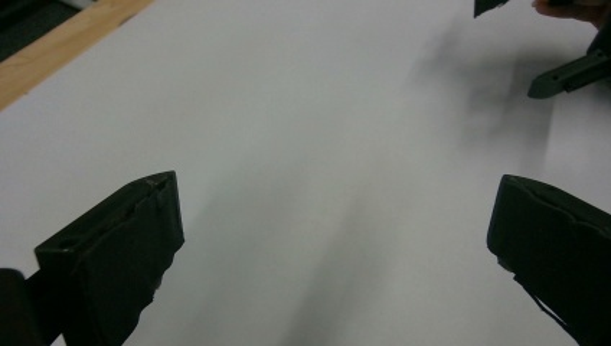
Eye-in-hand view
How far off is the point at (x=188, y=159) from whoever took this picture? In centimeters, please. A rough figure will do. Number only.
25
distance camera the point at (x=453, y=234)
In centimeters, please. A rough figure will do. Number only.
22
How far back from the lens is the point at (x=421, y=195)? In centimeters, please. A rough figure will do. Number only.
24
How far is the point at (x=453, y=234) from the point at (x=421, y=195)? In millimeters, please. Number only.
35
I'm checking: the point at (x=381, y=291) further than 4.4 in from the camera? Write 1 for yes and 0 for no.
1
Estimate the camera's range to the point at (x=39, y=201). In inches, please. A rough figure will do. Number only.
9
